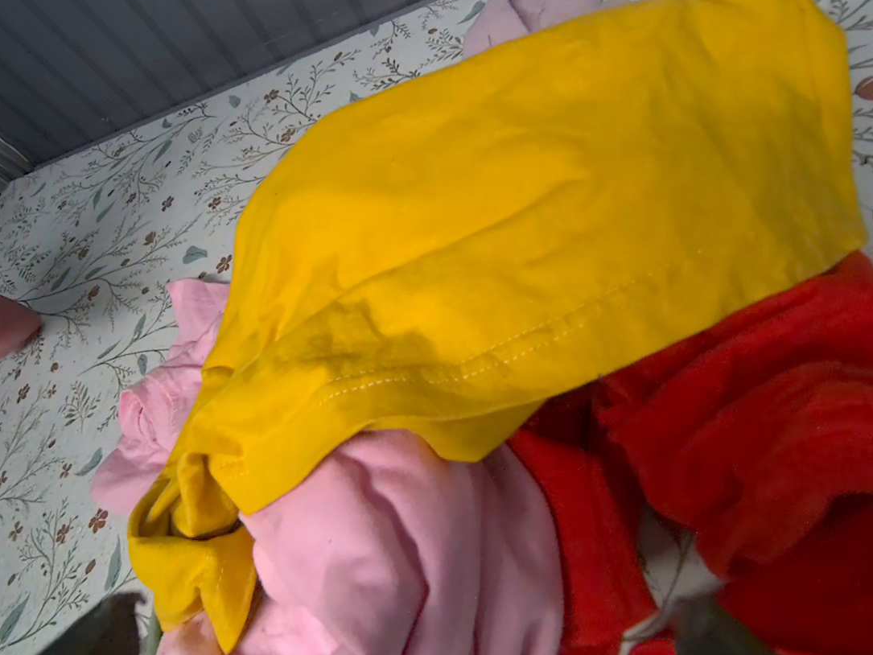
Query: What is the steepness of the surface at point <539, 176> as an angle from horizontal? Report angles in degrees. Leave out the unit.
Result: 16
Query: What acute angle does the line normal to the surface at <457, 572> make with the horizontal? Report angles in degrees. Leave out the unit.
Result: 33
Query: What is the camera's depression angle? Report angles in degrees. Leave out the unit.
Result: 53
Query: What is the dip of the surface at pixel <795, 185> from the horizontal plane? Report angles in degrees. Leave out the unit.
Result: 54
